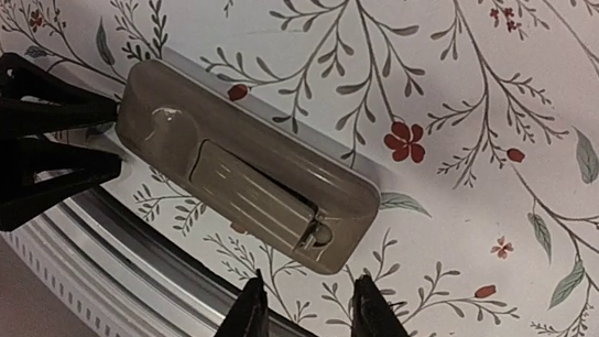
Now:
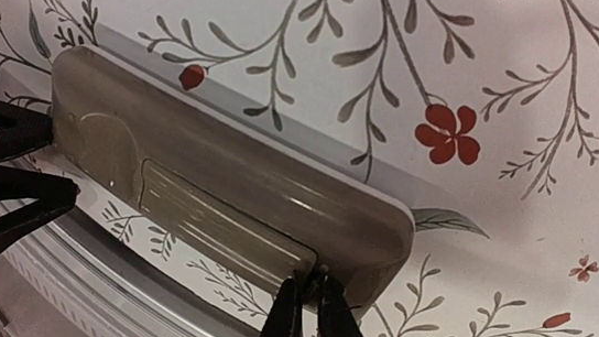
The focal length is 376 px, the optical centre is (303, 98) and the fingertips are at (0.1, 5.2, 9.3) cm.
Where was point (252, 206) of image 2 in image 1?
[277, 172]
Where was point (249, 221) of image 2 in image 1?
[273, 186]
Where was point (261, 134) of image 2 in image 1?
[286, 133]
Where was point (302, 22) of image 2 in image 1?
[319, 64]
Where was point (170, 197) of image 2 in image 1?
[216, 168]
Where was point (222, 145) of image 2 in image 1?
[262, 136]
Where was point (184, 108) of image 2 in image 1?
[236, 111]
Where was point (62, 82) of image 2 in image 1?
[140, 82]
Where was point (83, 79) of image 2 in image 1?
[158, 82]
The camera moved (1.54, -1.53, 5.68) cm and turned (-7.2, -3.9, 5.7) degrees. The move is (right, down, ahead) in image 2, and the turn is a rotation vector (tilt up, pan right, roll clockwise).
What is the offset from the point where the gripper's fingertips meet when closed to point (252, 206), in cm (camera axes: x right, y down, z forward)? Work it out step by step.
Match in image 1: (277, 172)
Lens distortion: small
Without the rotation = (277, 172) rotated by (7.2, 3.9, -5.7) degrees = (308, 125)
Disparity in y = 125 - 206 = -81 px
Pixels from centre = 125 - 98 = 27 px
Depth = (focal length * move down - pixels from centre * move ahead) / disparity = (376 * (-1.53) - 27 * 5.68) / (-81) = (-575.28 - 153.36) / (-81) = -728.64 / (-81) = 9.0 cm
Right of the camera = (x - centre x) * depth / focal length = (252 - 303) * 9.0 / 376 = -1.2 cm
Down from the camera = (y - centre y) * depth / focal length = (206 - 98) * 9.0 / 376 = 2.6 cm
Offset = (right, down, depth) - fingertips = (-1.2, 2.6, 9.0) - (0.1, 5.2, 9.3) = (-1.3, -2.6, -0.3) cm
Between the fingers? no
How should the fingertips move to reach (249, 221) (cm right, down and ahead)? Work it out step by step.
Match in image 1: (273, 186)
Lens distortion: small
Without the rotation = (273, 186) rotated by (7.2, 3.9, -5.7) degrees = (305, 138)
Disparity in y = 138 - 221 = -83 px
Pixels from centre = 138 - 98 = 40 px
Depth = (focal length * move down - pixels from centre * move ahead) / disparity = (376 * (-1.53) - 40 * 5.68) / (-83) = (-575.28 - 227.2) / (-83) = -802.48 / (-83) = 9.7 cm
Right of the camera: about -1.5 cm
Down from the camera: about 3.3 cm
Offset = (right, down, depth) - fingertips = (-1.5, 3.3, 9.7) - (0.1, 5.2, 9.3) = (-1.6, -1.9, 0.4) cm
Between the fingers? maybe
